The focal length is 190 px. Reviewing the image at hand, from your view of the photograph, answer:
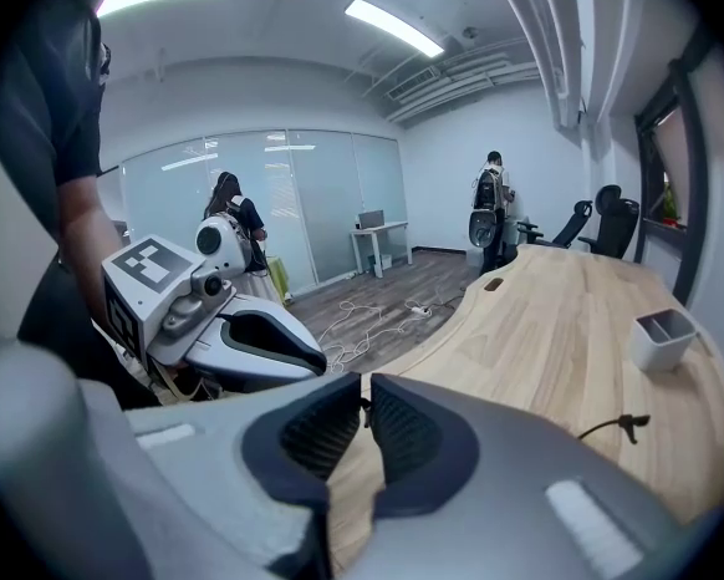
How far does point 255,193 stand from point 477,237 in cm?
288.1

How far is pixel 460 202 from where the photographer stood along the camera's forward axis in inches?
111.68

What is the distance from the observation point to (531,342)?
0.28 metres

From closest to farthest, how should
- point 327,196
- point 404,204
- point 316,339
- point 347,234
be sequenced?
point 316,339
point 327,196
point 347,234
point 404,204

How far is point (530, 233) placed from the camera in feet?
4.43

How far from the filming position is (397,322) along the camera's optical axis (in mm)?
1767

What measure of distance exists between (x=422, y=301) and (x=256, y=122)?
3.19 metres

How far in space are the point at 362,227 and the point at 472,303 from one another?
2577 millimetres

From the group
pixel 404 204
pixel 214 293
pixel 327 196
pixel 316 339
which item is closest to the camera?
pixel 214 293

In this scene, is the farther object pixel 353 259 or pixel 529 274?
pixel 353 259

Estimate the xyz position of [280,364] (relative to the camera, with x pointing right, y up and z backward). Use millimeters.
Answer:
(-62, -57, -132)

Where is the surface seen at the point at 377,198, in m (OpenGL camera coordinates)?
(0.283, 1.679, -3.209)

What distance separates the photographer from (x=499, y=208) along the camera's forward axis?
1.80 metres

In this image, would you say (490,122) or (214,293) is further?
(490,122)

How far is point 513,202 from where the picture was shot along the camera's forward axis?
7.203ft

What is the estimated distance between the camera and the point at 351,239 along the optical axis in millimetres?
3121

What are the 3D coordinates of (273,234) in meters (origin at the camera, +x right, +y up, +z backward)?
(-1.241, 0.760, -2.409)

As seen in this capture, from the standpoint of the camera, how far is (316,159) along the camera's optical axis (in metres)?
2.44

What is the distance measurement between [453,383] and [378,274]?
8.899ft

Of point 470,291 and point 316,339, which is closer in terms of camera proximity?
point 470,291

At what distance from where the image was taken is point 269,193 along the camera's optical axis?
2.23 metres

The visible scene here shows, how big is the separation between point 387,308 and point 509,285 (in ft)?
5.22

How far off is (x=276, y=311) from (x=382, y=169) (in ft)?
12.24
